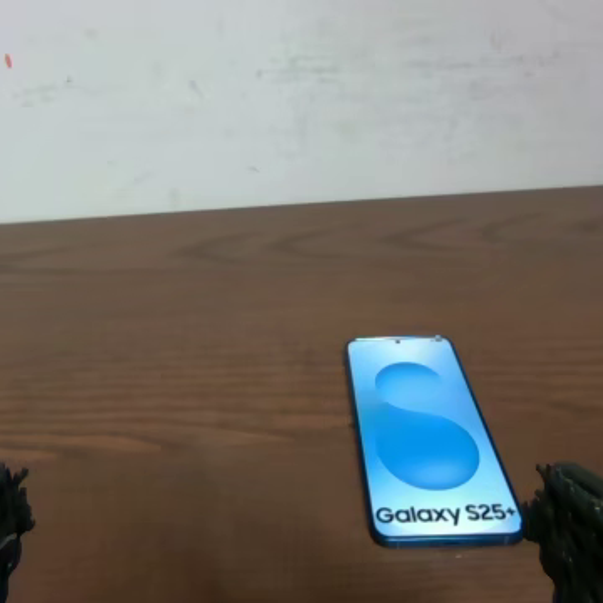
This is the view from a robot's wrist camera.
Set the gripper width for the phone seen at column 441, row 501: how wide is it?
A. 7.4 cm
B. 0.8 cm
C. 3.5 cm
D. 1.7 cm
A
